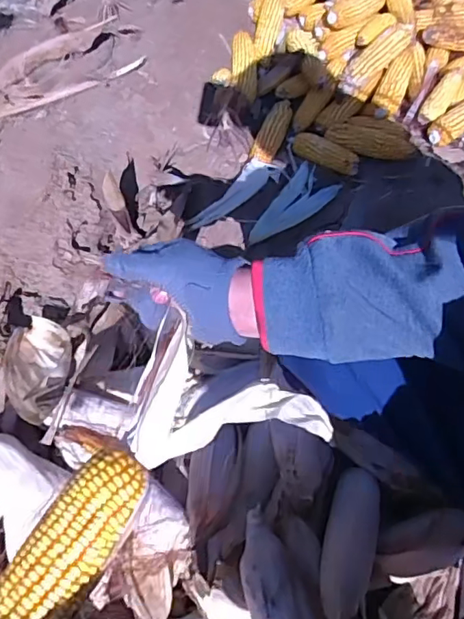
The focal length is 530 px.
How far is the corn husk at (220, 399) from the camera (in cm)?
43.2
